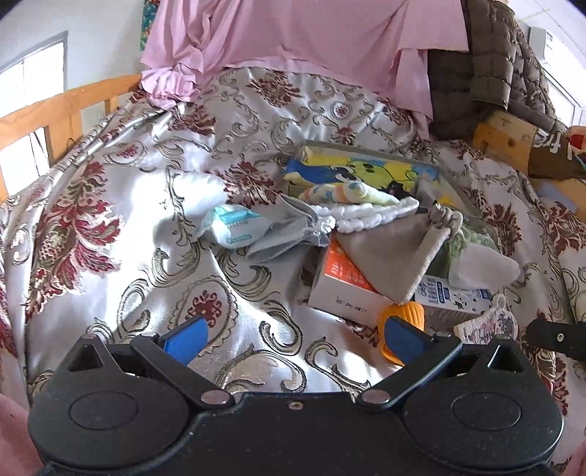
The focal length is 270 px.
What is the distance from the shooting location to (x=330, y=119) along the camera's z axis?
65.9 centimetres

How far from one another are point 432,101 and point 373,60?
1.137ft

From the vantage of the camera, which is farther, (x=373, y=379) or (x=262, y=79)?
(x=262, y=79)

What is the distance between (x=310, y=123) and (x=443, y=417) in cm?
69.7

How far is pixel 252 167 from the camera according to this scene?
20.02 inches

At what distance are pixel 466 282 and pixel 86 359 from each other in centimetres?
35.0

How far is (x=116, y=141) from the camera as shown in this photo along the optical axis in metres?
0.395

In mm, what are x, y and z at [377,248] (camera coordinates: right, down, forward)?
(84, -5, 276)

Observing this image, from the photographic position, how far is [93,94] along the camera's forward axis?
0.425 m

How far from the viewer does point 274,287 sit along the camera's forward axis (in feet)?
0.911

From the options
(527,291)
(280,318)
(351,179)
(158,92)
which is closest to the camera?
(280,318)

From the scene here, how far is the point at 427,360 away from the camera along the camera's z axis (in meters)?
0.074

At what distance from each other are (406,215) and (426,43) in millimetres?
808

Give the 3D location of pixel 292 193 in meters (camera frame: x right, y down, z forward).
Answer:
(-0.006, -0.093, 0.425)

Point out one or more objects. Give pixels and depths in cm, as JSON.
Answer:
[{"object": "tissue pack", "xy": [234, 225], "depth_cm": 29.1}, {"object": "floral satin bedspread", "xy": [109, 227], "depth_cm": 22.7}, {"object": "beige drawstring pouch", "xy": [399, 252], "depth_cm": 26.9}, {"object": "white knitted cloth", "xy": [373, 216], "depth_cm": 27.8}, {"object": "grey drawstring bag", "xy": [289, 230], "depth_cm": 28.1}, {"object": "orange-and-white box", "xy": [340, 286], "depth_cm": 25.2}]

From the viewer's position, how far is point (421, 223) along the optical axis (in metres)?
0.286

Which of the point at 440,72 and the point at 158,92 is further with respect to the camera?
the point at 440,72

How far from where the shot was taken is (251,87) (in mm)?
665
